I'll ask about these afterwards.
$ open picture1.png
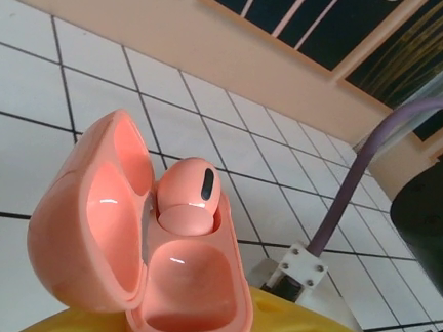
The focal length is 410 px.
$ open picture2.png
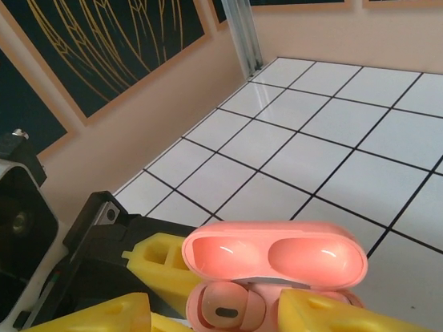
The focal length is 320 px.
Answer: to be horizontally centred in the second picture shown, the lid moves left.
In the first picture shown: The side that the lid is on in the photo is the left.
